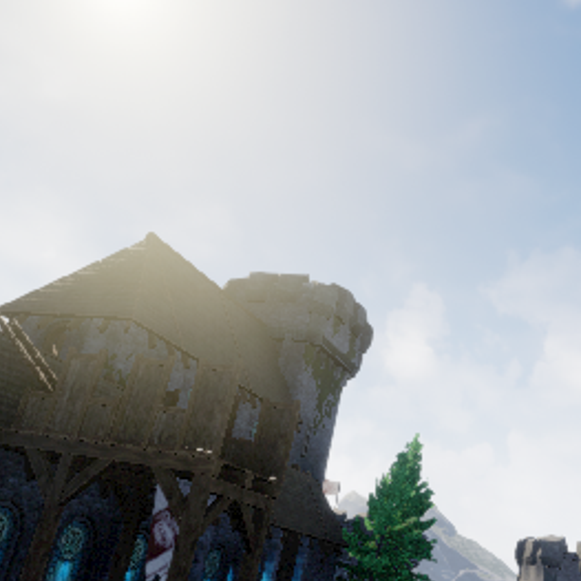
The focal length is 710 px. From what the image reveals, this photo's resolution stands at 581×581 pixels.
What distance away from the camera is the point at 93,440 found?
17.3 meters

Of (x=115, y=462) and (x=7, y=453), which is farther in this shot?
(x=7, y=453)

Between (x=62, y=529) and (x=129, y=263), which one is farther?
(x=129, y=263)

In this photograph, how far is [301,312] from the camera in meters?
42.5

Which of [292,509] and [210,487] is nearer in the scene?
[210,487]

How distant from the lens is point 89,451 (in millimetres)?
17297

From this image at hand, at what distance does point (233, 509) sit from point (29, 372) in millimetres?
7691

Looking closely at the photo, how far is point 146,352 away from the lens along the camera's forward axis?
29.4 m

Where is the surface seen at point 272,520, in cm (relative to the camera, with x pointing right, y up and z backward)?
(-64, -1038, -3164)

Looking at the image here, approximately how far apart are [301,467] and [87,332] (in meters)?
17.3

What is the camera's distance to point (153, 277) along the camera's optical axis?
3170cm

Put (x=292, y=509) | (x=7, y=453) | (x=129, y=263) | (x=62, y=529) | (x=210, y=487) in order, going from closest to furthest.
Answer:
(x=210, y=487), (x=7, y=453), (x=62, y=529), (x=129, y=263), (x=292, y=509)

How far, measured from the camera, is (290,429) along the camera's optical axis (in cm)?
1869

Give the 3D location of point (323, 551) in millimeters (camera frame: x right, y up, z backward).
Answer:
(1850, -13488, -35908)

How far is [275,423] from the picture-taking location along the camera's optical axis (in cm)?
1905

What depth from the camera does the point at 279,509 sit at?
3292cm

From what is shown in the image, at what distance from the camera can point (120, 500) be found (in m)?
20.0

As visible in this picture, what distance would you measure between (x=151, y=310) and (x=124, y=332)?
8.29 feet

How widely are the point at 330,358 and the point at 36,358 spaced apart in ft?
81.5

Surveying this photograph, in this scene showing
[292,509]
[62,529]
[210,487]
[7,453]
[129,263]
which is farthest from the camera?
[292,509]

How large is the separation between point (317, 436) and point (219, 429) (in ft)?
91.7

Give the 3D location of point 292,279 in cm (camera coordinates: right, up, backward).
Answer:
(36, 53, -4318)

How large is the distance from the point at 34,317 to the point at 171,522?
14.9 meters
